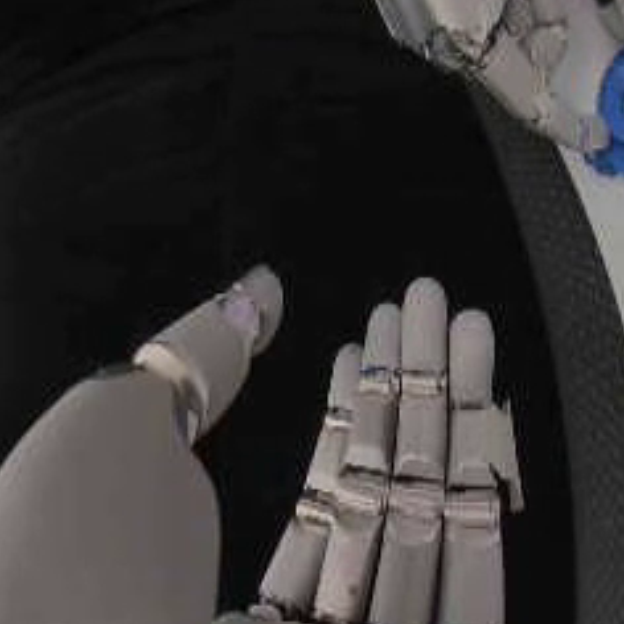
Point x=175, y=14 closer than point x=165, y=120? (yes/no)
no

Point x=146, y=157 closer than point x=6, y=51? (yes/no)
yes

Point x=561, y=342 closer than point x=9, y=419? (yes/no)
yes

